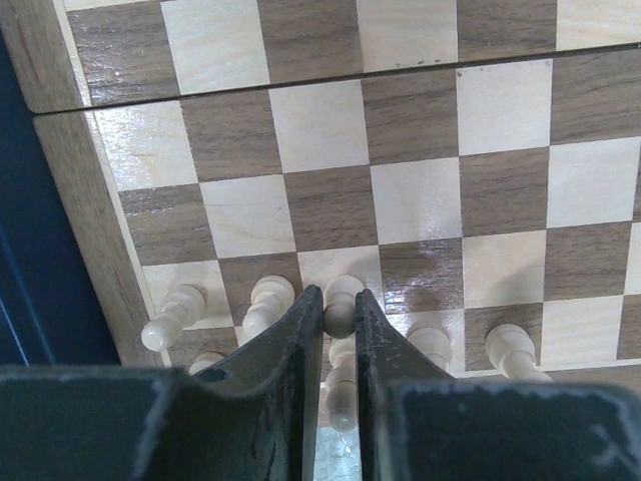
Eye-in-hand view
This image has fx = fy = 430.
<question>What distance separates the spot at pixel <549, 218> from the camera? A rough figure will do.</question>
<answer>Roughly 15 cm.</answer>
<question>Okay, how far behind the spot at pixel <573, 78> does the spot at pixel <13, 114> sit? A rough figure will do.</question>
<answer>Roughly 2 cm.</answer>
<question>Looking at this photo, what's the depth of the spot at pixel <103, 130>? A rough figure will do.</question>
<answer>Roughly 16 cm.</answer>
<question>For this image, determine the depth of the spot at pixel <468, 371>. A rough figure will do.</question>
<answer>Roughly 17 cm.</answer>
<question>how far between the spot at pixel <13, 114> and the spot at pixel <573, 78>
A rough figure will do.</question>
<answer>Roughly 18 cm.</answer>
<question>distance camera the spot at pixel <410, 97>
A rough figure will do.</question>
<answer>Roughly 14 cm.</answer>
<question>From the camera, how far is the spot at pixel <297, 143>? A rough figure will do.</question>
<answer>Roughly 15 cm.</answer>
